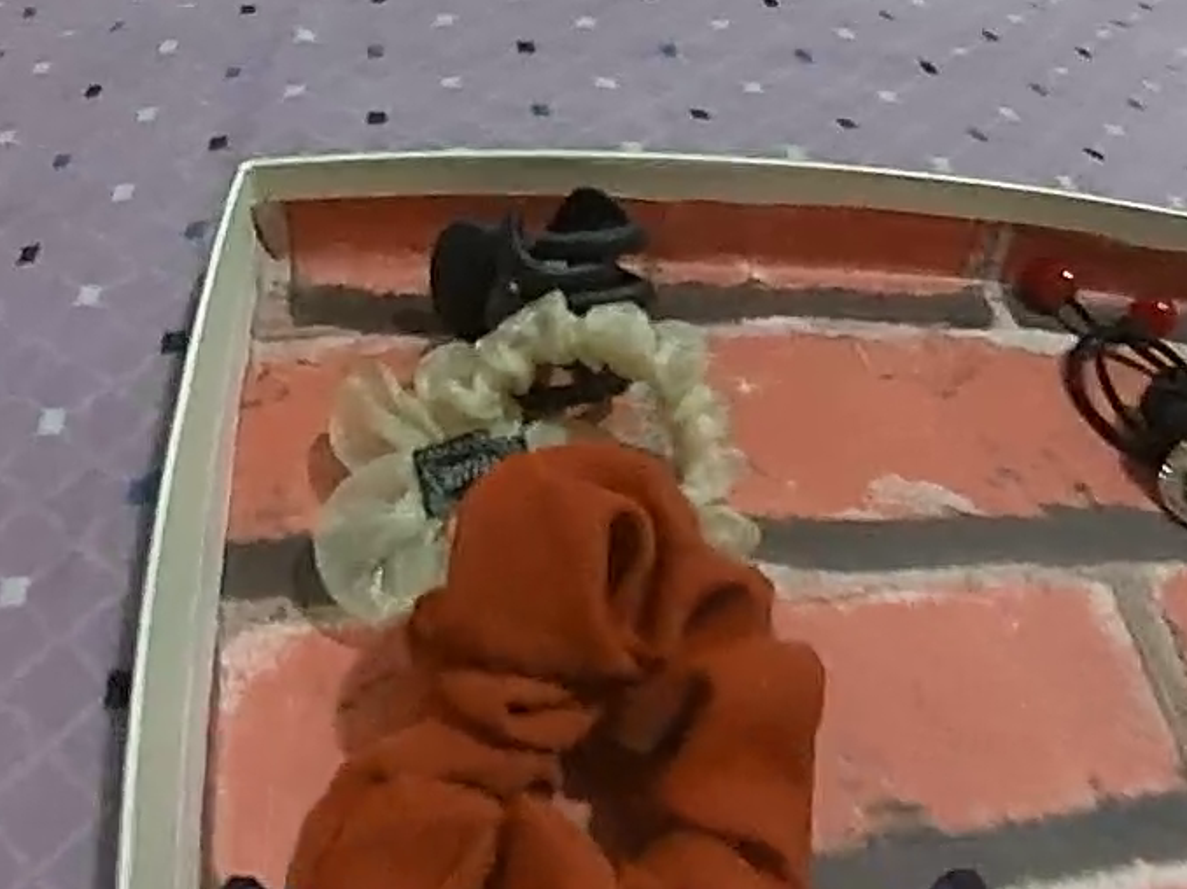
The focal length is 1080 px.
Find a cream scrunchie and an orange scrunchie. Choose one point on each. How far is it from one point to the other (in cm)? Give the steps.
Cream scrunchie: pixel (382, 548), depth: about 20.3 cm
Orange scrunchie: pixel (587, 643), depth: about 15.8 cm
Gap across the image: about 4.2 cm
Depth gap = 20.3 - 15.8 = 4.5 cm
Straight-line distance = sqrt(gap across the image^2 + depth gap^2) = sqrt(4.2^2 + 4.5^2) = 6.2 cm
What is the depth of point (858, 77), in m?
0.37
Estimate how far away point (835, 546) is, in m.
0.23
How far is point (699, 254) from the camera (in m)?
0.28
